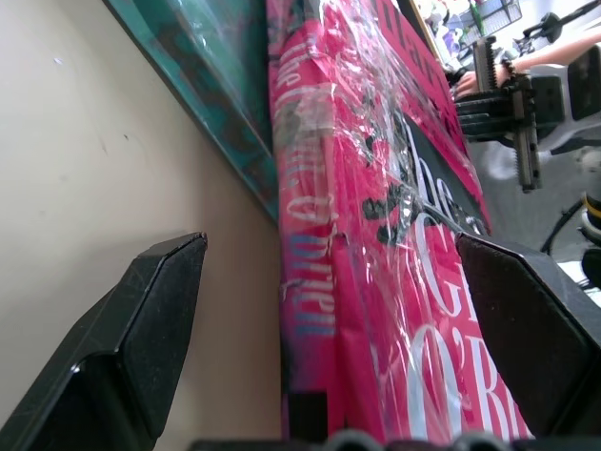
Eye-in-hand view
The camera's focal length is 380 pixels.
Measured in 3D, the distance from the spot at x=20, y=117 to the spot at x=304, y=373 is 8.8 cm.
As for the spot at x=483, y=116 and the spot at x=20, y=117, the farther away is the spot at x=483, y=116.
The 3D distance between the spot at x=588, y=67 and the spot at x=467, y=407 comes to 24.5 cm.
In camera coordinates, the spot at x=59, y=168 has a depth of 9.0 cm.
The extra depth of the spot at x=588, y=67 over the spot at x=467, y=407 is 12.1 cm.
The spot at x=189, y=313 is at a depth of 8.9 cm.
Judging by eye, the spot at x=304, y=373 is 8.2 cm from the camera.
